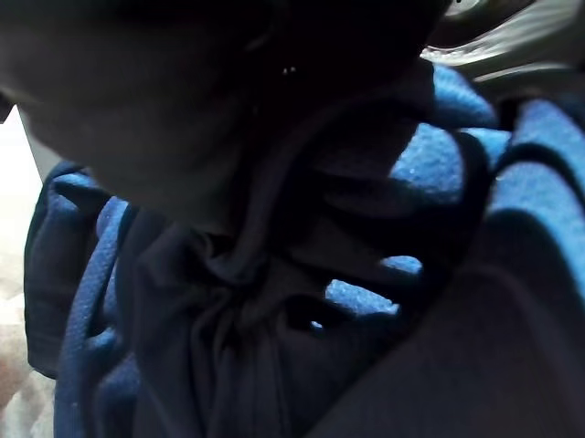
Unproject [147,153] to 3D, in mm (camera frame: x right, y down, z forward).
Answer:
(-29, -17, 63)

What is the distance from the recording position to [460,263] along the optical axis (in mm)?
71

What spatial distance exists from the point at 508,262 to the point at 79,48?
0.091 metres

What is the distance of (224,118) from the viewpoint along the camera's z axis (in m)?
0.065

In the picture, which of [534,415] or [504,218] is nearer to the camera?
[534,415]

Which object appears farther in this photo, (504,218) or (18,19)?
(504,218)

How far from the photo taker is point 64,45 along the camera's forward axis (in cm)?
4.6

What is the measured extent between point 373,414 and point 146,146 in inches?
2.98

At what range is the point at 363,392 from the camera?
6.6 centimetres

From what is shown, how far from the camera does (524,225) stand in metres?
0.066

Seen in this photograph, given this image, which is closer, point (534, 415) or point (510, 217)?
point (534, 415)

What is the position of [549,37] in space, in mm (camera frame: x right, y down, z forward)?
(145, -105, 151)

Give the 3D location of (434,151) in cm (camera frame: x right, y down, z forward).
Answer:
(3.6, -1.9, 6.6)

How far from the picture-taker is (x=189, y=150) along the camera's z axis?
2.58 inches

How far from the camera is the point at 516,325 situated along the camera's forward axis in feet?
0.188

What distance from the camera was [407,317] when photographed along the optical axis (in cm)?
7.3

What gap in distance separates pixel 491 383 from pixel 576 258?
0.037m

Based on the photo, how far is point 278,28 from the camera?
6.6 centimetres

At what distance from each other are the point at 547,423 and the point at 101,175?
0.104 m
